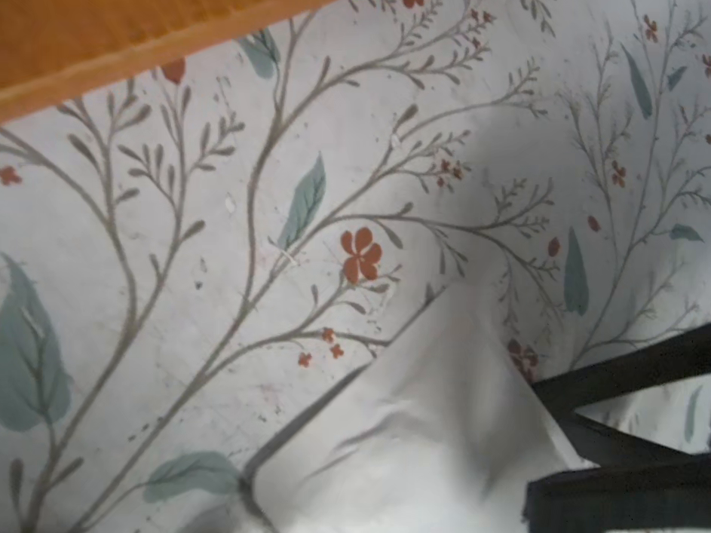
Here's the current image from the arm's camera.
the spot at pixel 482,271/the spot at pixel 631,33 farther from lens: spot at pixel 631,33
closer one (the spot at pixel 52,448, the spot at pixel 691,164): spot at pixel 52,448
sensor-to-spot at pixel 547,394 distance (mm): 179
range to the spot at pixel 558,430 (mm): 178
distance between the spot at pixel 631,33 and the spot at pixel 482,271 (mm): 164
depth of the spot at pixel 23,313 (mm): 96
